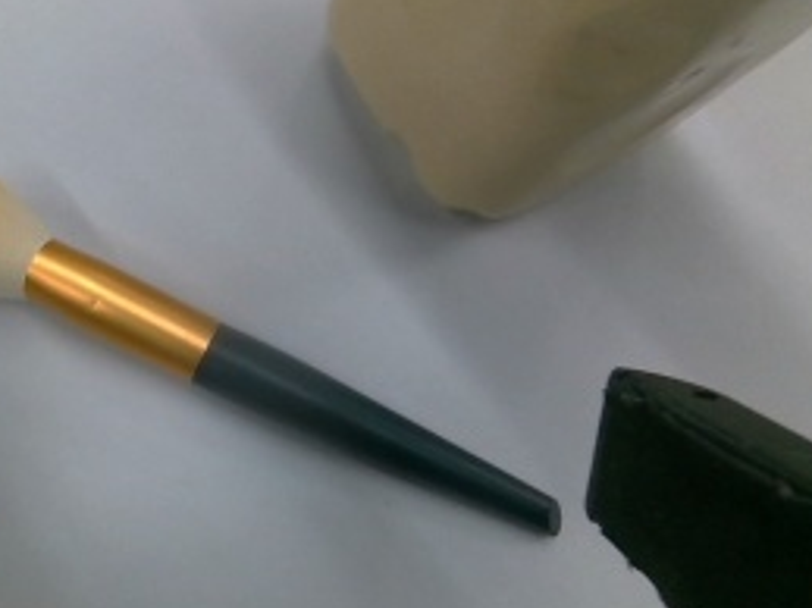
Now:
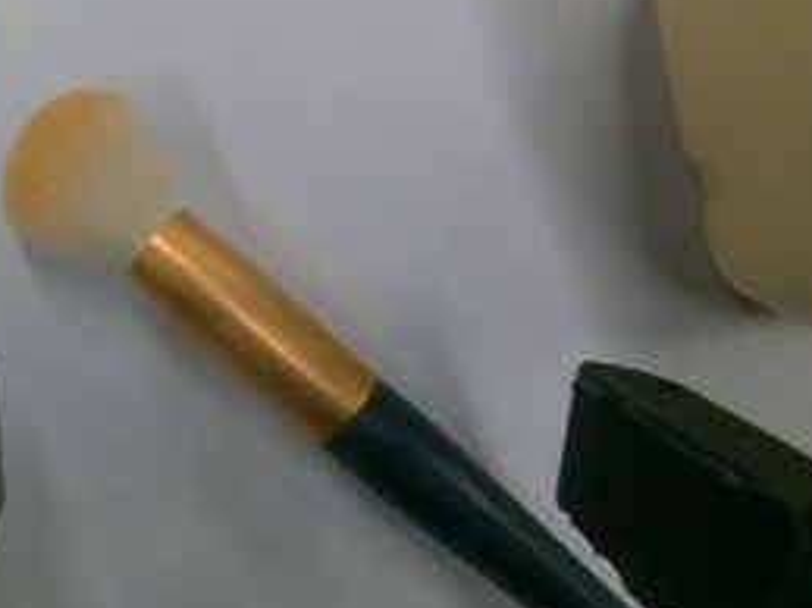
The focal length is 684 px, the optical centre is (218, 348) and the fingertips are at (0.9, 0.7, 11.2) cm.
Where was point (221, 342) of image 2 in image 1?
[97, 321]
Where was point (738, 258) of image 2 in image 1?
[437, 181]
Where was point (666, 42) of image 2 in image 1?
[348, 70]
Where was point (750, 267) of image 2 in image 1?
[448, 183]
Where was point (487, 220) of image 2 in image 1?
[276, 208]
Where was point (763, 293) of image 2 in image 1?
[463, 199]
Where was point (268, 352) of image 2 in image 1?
[132, 318]
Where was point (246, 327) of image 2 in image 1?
[113, 303]
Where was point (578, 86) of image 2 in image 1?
[308, 111]
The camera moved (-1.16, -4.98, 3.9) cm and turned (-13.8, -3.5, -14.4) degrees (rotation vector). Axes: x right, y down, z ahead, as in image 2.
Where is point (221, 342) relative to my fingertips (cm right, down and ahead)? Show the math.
Same point in image 1: (97, 321)
Lens distortion: small
With the camera's turn undone = (97, 321) rotated by (13.8, 3.5, 14.4) degrees = (167, 128)
Disparity in y = 128 - 342 = -214 px
Pixels from centre = 128 - 348 = -220 px
Depth = (focal length * move down - pixels from centre * move ahead) / disparity = (684 * (-4.98) - (-220) * 3.9) / (-214) = (-3406.32 - (-858)) / (-214) = -2548.32 / (-214) = 11.9 cm
Right of the camera = (x - centre x) * depth / focal length = (221 - 218) * 11.9 / 684 = 0.1 cm
Down from the camera = (y - centre y) * depth / focal length = (342 - 348) * 11.9 / 684 = -0.1 cm
From the fingertips = (right, down, depth) - fingertips = (0.1, -0.1, 11.9) - (0.9, 0.7, 11.2) = (-0.8, -0.8, 0.7) cm
Between the fingers? maybe
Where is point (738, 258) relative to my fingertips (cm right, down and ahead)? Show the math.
Same point in image 1: (437, 181)
Lens distortion: small
With the camera's turn undone = (437, 181) rotated by (13.8, 3.5, 14.4) degrees = (566, 62)
Disparity in y = 62 - 258 = -196 px
Pixels from centre = 62 - 348 = -286 px
Depth = (focal length * move down - pixels from centre * move ahead) / disparity = (684 * (-4.98) - (-286) * 3.9) / (-196) = (-3406.32 - (-1115.4)) / (-196) = -2290.92 / (-196) = 11.7 cm
Right of the camera = (x - centre x) * depth / focal length = (738 - 218) * 11.7 / 684 = 8.9 cm
Down from the camera = (y - centre y) * depth / focal length = (258 - 348) * 11.7 / 684 = -1.5 cm
From the fingertips = (right, down, depth) - fingertips = (8.9, -1.5, 11.7) - (0.9, 0.7, 11.2) = (8.0, -2.2, 0.5) cm
Between the fingers? no
